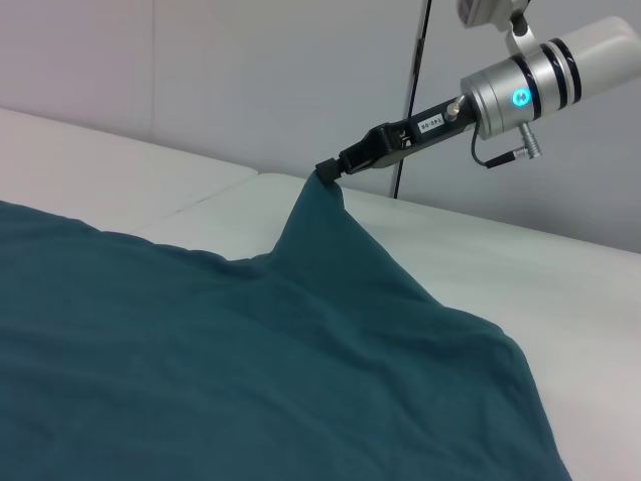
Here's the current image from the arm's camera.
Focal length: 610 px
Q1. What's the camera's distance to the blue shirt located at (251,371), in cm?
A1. That's 40.8 cm.

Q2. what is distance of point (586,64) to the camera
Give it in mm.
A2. It's about 461 mm away.

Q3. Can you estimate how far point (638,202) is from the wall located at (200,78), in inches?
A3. Close to 23.2 in.

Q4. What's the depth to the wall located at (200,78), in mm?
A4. Roughly 875 mm from the viewpoint.

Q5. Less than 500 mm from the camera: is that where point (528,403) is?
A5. Yep.

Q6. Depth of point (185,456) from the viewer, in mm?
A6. Approximately 327 mm.

